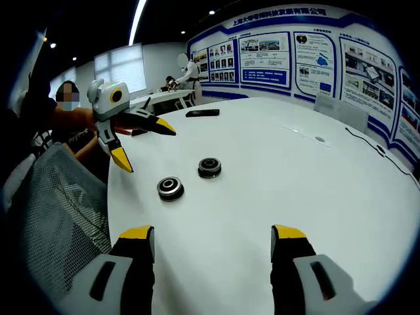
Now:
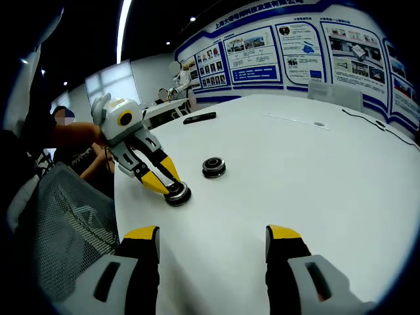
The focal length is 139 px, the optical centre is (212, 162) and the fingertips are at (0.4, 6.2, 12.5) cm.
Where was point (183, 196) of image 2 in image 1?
[176, 193]
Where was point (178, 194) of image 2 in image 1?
[172, 190]
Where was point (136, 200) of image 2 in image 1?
[128, 190]
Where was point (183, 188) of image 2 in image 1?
[177, 185]
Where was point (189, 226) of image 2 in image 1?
[181, 224]
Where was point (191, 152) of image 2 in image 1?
[189, 148]
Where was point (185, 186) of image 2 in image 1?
[179, 183]
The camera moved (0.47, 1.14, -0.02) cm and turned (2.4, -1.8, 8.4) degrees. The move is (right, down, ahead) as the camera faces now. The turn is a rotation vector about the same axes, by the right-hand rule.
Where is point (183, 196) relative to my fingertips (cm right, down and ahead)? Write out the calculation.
Match in image 1: (176, 193)
Lens distortion: small
Corrected for the turn = (176, 193) rotated by (-2.4, 1.8, -8.4) degrees = (186, 204)
Shift in y = 204 - 196 = 8 px, too small to triangulate
Depth ~ 19.9 cm
Right of the camera ~ -4.4 cm
Down from the camera ~ 5.1 cm
Offset = (right, down, depth) - fingertips = (-4.4, 5.1, 19.9) - (0.4, 6.2, 12.5) = (-4.8, -1.1, 7.4) cm
Between the fingers? no
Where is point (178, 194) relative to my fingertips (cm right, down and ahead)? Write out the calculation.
Match in image 1: (172, 190)
Lens distortion: small
Corrected for the turn = (172, 190) rotated by (-2.4, 1.8, -8.4) degrees = (181, 201)
Shift in y = 201 - 194 = 7 px, too small to triangulate
Depth ~ 20.0 cm
Right of the camera ~ -5.1 cm
Down from the camera ~ 4.8 cm
Offset = (right, down, depth) - fingertips = (-5.1, 4.8, 20.0) - (0.4, 6.2, 12.5) = (-5.5, -1.4, 7.5) cm
Between the fingers? no
